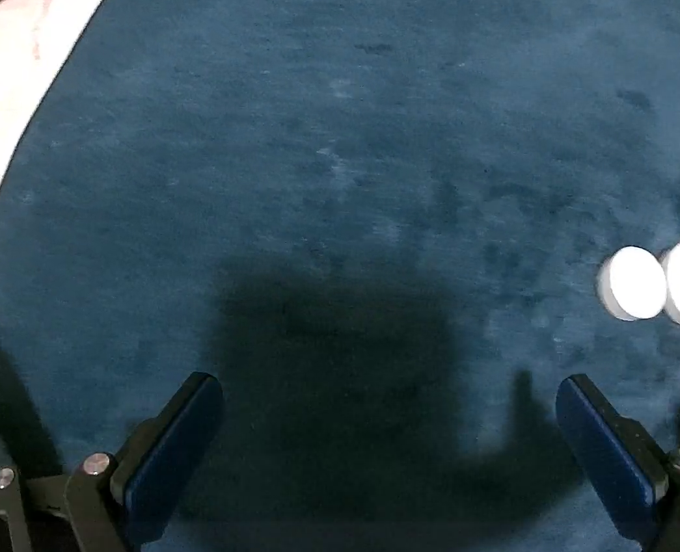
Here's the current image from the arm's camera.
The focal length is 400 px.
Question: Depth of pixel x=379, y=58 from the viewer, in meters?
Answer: 0.150 m or so.

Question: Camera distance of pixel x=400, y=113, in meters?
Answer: Pixel x=400, y=113 sits about 0.143 m away.

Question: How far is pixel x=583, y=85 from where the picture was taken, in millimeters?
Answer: 142 mm, roughly.

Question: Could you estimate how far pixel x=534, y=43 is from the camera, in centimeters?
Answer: Looks like 14.9 cm.

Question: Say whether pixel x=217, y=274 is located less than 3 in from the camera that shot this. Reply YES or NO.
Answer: NO.

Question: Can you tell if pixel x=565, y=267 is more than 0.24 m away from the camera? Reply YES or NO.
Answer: NO.

